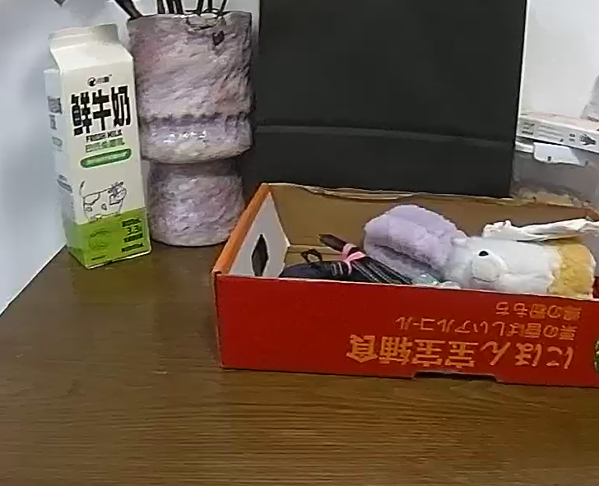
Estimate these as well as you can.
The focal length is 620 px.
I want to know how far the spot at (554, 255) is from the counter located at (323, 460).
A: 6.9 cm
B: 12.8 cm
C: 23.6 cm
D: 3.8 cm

C

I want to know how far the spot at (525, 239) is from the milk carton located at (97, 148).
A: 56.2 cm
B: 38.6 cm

B

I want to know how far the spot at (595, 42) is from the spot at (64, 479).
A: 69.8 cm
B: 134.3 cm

A

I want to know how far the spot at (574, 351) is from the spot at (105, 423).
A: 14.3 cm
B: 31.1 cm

B

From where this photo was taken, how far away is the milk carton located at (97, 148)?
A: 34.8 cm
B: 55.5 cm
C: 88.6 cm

B

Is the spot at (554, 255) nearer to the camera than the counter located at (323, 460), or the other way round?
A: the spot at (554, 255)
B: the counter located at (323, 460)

B

